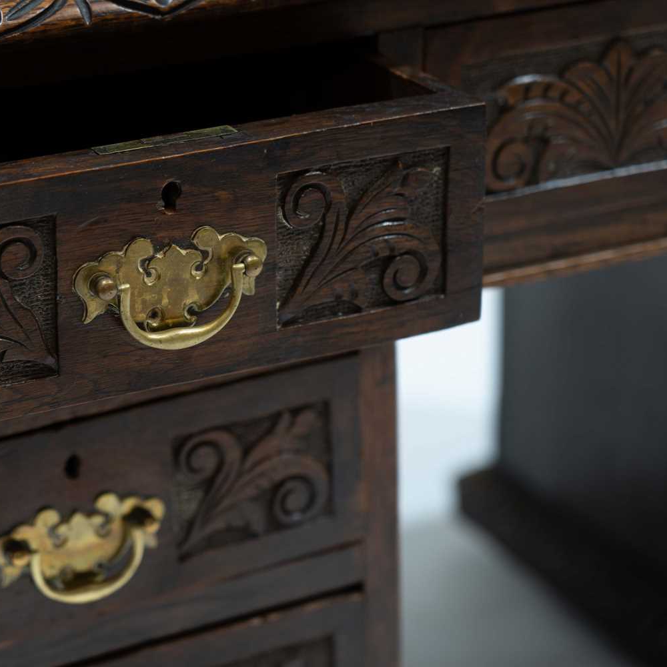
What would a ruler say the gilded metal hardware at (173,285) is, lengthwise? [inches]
About 3 inches

